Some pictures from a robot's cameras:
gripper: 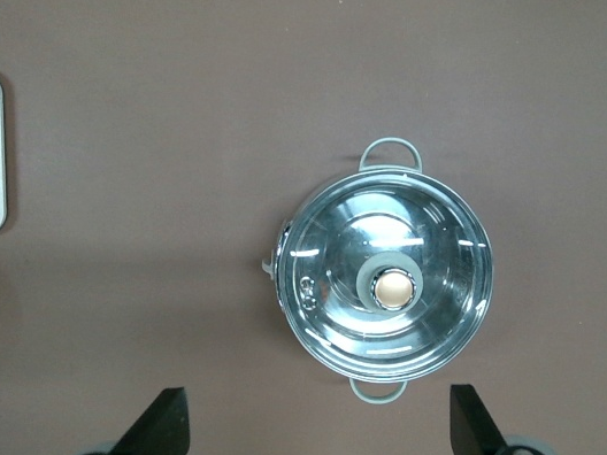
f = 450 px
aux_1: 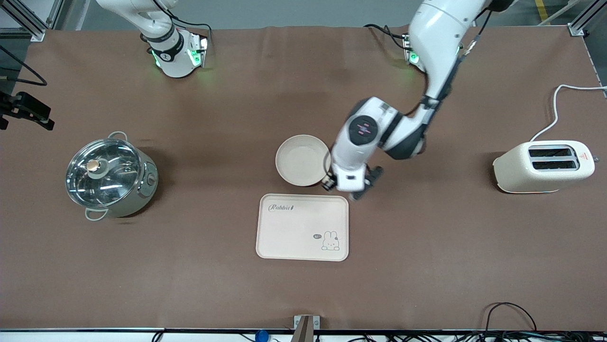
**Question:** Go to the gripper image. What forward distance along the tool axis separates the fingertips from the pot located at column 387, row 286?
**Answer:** 27.9 centimeters

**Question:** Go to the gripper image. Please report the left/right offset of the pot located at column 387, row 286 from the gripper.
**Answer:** right by 5.2 centimeters

